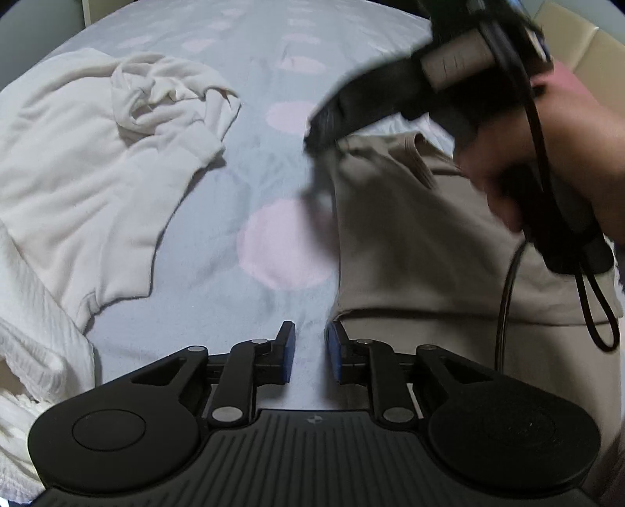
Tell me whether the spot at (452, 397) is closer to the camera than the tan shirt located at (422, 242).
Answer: yes
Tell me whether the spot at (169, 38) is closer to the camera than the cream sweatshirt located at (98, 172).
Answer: no
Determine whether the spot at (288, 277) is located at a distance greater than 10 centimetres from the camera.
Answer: yes
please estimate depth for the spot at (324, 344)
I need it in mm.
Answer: About 165 millimetres.
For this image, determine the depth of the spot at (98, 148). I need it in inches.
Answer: 7.0 inches or so.
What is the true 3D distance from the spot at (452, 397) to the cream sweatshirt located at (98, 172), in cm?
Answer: Straight line: 25.4 centimetres.
